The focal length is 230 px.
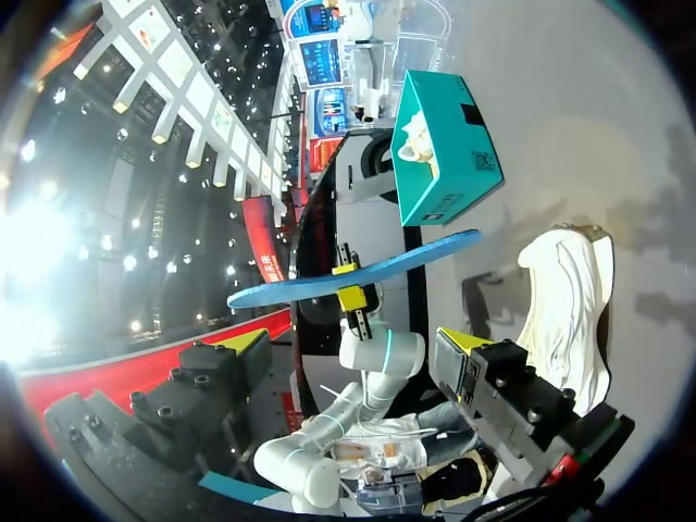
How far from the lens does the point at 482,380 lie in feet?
0.211

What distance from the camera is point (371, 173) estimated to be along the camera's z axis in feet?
9.084

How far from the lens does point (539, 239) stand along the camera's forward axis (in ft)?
0.608

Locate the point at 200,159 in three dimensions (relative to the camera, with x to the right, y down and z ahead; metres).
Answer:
(-4.181, -2.502, 4.987)

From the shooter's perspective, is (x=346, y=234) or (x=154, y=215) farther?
(x=154, y=215)

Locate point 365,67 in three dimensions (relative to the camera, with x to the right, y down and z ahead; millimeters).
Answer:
(334, -4680, 4570)

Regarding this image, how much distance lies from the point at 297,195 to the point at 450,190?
708.8 cm

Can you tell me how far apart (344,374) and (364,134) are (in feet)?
10.314

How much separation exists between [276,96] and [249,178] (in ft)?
10.810

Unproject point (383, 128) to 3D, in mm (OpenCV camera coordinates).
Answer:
(434, -1735, 2962)

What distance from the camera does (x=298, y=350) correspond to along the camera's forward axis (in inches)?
102.66

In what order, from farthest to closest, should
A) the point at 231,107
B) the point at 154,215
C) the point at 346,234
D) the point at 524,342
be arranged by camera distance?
the point at 231,107
the point at 154,215
the point at 346,234
the point at 524,342

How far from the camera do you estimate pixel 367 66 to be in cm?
454.6

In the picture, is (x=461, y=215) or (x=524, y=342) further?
(x=461, y=215)

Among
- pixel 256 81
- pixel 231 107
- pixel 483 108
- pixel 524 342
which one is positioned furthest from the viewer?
pixel 256 81

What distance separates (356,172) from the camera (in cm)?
280.9

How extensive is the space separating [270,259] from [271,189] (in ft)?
7.848

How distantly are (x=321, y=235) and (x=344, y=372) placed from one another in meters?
1.695

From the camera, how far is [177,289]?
443.8 centimetres

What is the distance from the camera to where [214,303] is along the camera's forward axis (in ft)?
18.226

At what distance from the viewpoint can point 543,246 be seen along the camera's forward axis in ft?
0.568

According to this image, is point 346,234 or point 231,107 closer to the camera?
point 346,234

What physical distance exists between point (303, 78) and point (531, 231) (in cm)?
814.7
